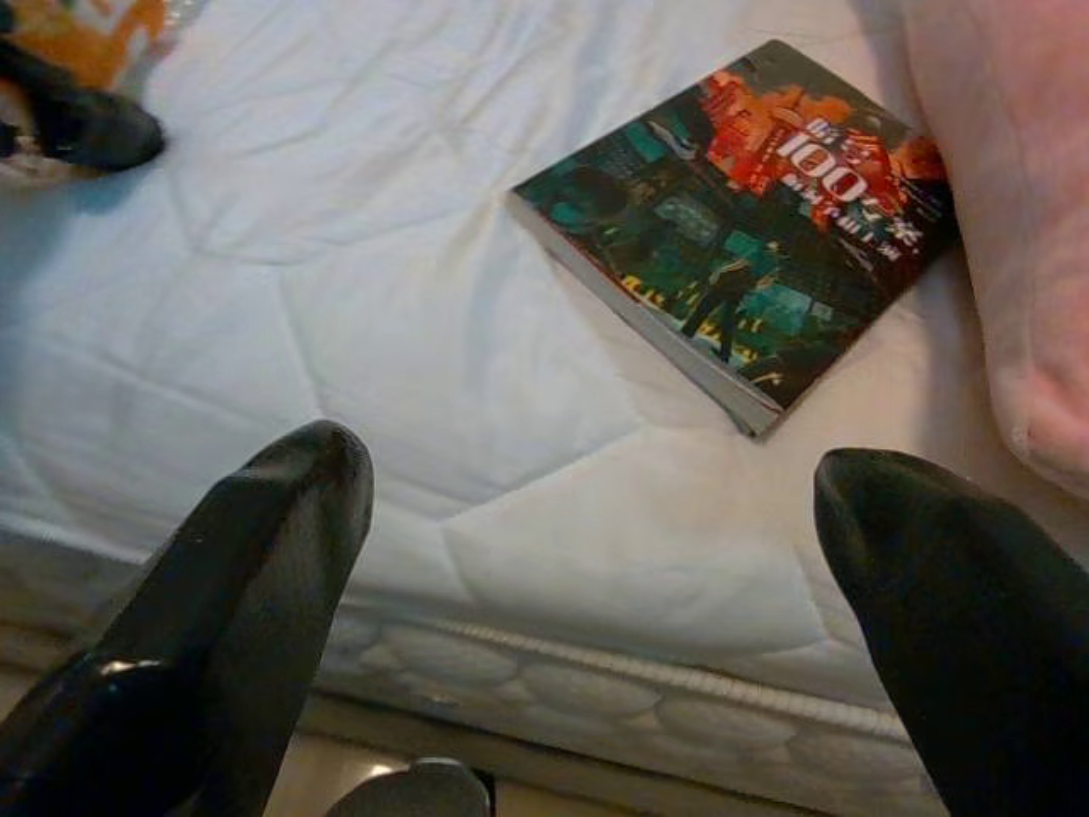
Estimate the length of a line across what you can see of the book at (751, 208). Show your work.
Real size: about 13.8 cm
Endpoints: (649, 110), (870, 324)
Size in the image = sqrt((870 - 649)^2 + (324 - 110)^2) = 308 px
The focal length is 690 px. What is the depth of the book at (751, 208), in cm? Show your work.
Distance = focal length * real size / size in the image = 690 * 13.8 / 308 = 30.9 cm
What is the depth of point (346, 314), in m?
0.256
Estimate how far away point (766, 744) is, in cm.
33.1
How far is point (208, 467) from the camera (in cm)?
25.3
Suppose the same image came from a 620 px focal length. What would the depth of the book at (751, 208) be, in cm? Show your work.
Distance = focal length * real size / size in the image = 620 * 13.8 / 308 = 27.8 cm
